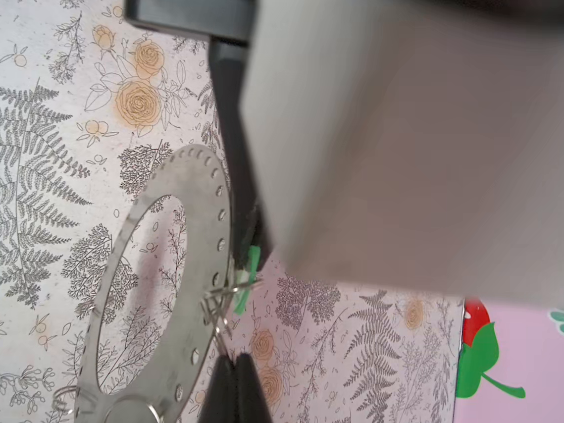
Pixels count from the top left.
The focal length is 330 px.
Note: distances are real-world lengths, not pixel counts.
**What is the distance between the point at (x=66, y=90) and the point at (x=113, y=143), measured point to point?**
5.2 centimeters

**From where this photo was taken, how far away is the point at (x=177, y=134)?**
29.3 centimeters

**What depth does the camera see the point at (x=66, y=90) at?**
23.9 centimeters

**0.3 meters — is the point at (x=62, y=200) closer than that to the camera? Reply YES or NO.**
YES

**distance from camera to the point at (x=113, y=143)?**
26.1 centimeters

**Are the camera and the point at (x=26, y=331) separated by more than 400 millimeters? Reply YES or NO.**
NO

